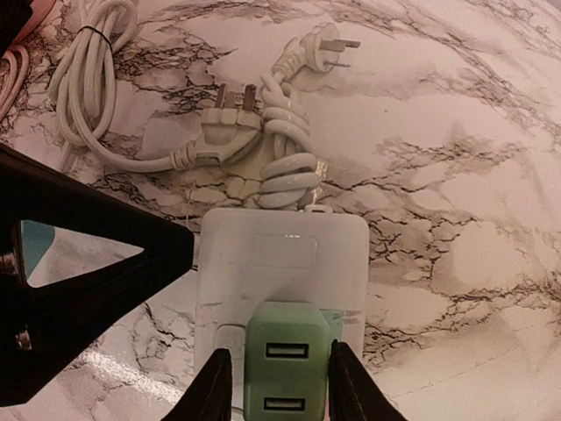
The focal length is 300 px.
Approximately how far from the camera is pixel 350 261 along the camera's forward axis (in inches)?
5.15

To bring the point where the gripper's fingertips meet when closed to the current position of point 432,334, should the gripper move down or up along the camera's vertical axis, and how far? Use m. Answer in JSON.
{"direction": "down", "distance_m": 0.023}

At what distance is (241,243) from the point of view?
134 mm

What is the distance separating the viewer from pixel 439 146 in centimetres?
17.4

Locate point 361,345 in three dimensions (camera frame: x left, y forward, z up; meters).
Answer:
(-0.040, 0.123, -0.062)

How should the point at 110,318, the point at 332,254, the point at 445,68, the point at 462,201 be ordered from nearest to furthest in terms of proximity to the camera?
the point at 110,318 < the point at 332,254 < the point at 462,201 < the point at 445,68

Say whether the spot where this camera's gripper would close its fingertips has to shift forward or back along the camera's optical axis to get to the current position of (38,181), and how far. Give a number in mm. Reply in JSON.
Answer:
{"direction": "back", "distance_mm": 40}

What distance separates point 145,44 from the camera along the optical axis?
0.197 metres

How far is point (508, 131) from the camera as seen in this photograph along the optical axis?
176 millimetres

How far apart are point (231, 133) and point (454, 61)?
0.183m

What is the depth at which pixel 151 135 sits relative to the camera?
18.0 cm

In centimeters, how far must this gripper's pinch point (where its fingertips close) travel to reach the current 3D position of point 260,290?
4.0

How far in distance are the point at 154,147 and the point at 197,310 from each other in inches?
4.16

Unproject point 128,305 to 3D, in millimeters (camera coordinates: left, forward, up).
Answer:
(47, 86, -31)

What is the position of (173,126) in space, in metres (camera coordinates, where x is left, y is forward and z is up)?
(0.063, 0.181, 0.051)

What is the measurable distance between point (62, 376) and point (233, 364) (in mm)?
135

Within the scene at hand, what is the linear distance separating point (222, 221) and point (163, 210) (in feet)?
0.174

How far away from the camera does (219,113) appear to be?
0.147 metres

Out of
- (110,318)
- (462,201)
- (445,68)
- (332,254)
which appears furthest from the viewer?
(445,68)

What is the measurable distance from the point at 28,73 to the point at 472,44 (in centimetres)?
40.2

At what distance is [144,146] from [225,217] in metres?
0.086

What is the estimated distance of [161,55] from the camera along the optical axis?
0.194 m

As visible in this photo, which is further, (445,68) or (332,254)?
(445,68)

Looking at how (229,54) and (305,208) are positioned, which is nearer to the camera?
(305,208)

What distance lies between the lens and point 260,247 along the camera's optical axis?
0.133 m

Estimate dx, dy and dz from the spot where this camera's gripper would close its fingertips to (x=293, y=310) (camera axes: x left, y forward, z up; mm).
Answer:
(-6, 5, 17)
